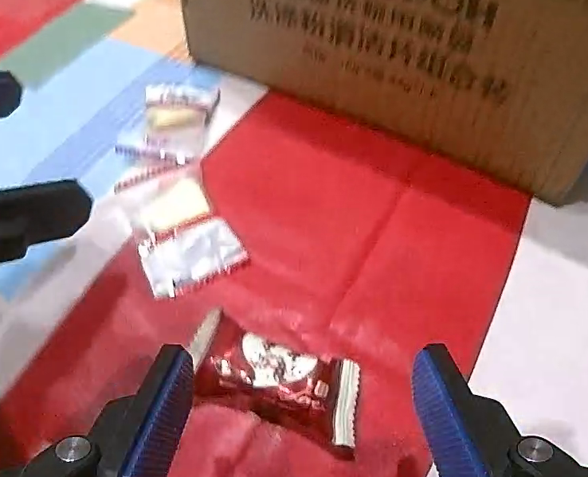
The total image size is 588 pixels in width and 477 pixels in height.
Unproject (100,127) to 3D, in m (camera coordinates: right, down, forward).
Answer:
(-0.111, -0.063, 0.262)

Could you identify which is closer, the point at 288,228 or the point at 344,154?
the point at 288,228

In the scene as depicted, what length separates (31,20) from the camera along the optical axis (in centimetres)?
34.4

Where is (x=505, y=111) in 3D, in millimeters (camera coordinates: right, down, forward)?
(95, -56, 201)

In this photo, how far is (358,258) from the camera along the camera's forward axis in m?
0.213

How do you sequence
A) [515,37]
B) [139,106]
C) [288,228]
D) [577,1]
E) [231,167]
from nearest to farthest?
[577,1] → [515,37] → [288,228] → [231,167] → [139,106]

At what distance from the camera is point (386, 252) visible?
214 mm

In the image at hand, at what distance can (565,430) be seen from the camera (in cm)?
16.5

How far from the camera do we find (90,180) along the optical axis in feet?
0.785

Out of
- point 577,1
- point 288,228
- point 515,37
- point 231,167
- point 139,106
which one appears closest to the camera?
point 577,1

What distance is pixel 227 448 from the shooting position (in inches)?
6.58

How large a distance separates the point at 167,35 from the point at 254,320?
0.224m

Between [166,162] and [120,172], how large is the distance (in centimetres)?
2.6

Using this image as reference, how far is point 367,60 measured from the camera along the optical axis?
0.222 meters

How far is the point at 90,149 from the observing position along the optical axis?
0.252 m

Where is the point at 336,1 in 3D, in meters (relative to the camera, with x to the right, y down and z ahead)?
(0.019, -0.107, 0.204)

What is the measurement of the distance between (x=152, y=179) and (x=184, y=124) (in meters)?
0.037

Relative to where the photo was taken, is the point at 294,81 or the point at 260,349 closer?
the point at 260,349

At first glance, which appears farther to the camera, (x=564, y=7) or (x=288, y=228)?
(x=288, y=228)

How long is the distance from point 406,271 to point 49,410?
0.529 ft

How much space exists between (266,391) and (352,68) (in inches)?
6.18

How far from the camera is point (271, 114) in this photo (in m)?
0.265

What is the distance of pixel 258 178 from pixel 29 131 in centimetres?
14.9
